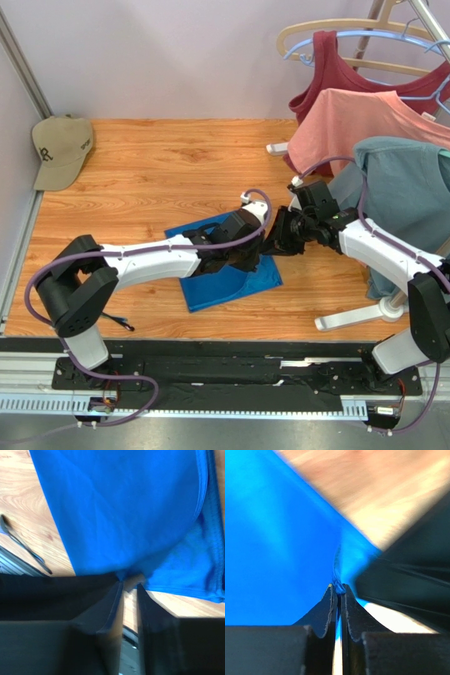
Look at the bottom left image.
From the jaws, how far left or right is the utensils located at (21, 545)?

26.6 centimeters to the left

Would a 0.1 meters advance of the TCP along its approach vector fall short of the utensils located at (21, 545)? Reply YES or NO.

YES

